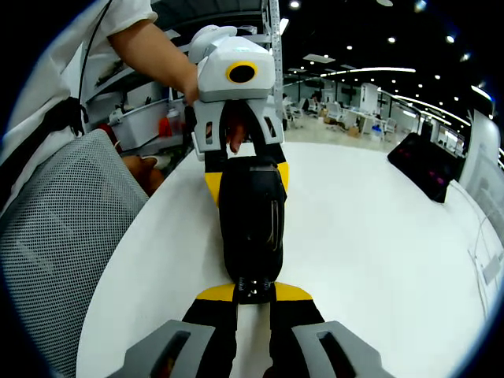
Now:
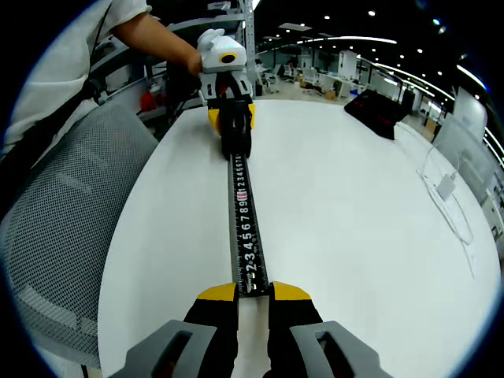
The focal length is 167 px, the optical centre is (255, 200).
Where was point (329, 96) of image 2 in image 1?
[352, 132]
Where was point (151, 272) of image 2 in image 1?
out of view
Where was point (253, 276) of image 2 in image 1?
moved
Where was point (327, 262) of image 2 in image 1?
out of view
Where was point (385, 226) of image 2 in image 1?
out of view
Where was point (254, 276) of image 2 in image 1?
moved
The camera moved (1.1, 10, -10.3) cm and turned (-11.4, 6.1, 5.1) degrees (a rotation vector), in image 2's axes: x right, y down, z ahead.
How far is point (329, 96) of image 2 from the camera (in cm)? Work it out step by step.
Same point in image 1: (352, 132)
Lens distortion: too large to triangulate
Estimated depth ~ 292.4 cm
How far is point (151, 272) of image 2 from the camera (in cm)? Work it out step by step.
Same point in image 1: out of view, so can't triangulate
Estimated depth ~ 12.4 cm
